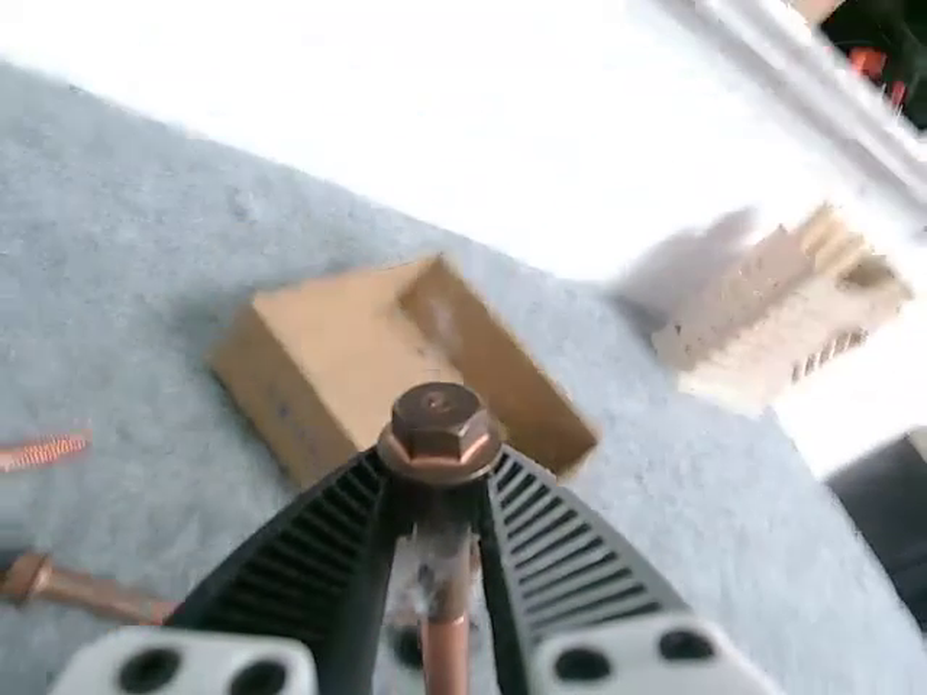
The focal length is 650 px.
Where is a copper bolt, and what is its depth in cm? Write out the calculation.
Location: (438, 426)
Endpoints: (392, 417), (499, 453)
Apparent span = sqrt((499 - 392)**2 + (453 - 417)**2) = 113 px
Physical span ~ 2.0 cm
Depth = focal length * physical span / apparent span = 650 * 2.0 / 113 = 11.5 cm
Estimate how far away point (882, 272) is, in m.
0.572
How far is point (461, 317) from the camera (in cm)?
41.0
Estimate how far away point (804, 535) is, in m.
0.565
